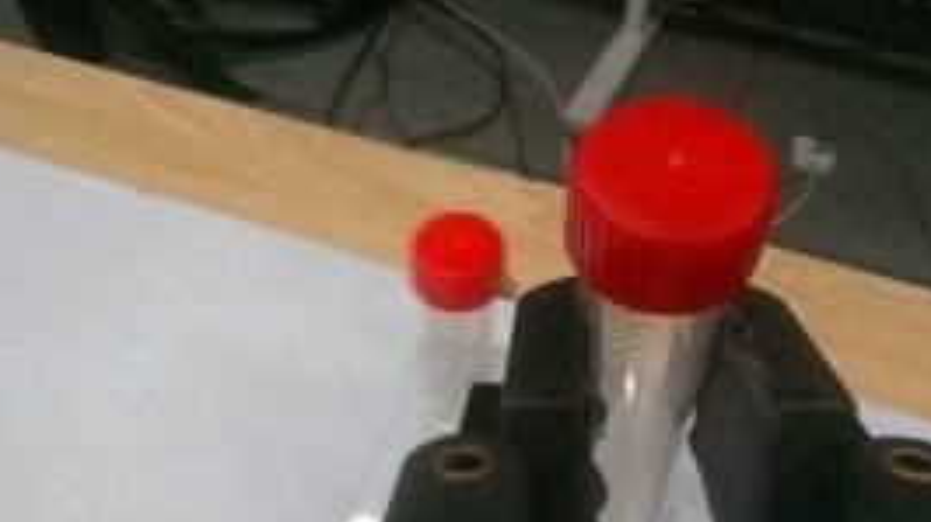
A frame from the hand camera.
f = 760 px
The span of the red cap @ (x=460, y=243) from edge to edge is 1.9 centimetres.
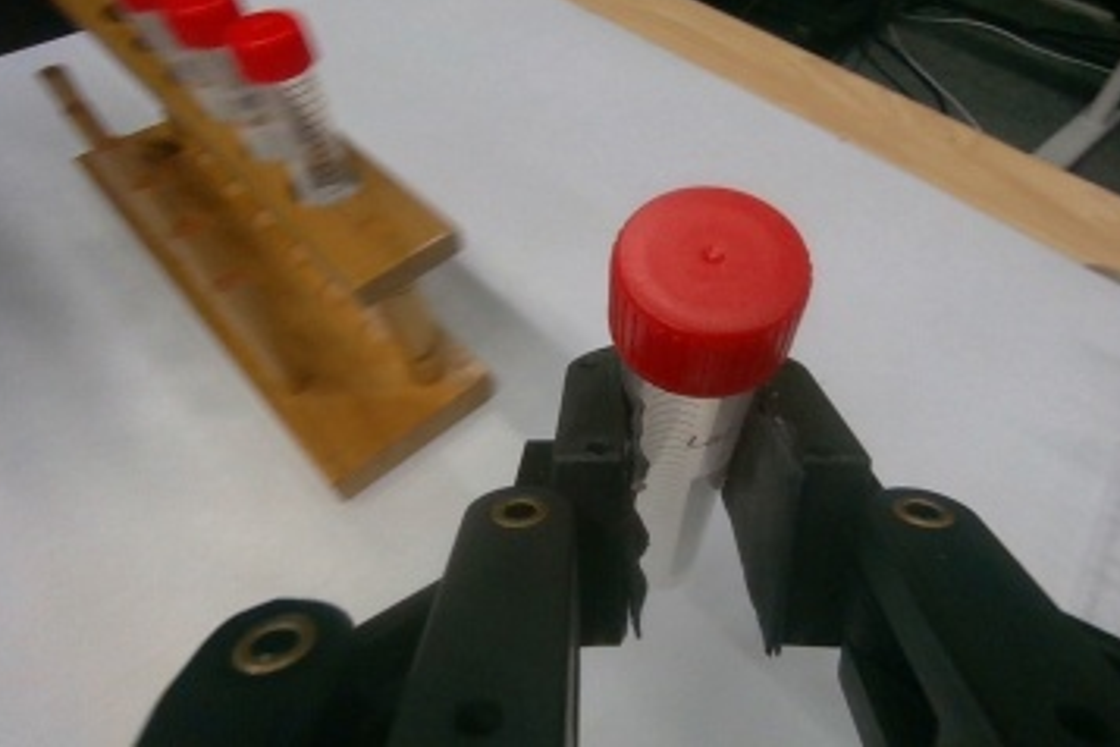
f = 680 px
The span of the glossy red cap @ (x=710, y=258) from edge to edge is 1.9 centimetres.
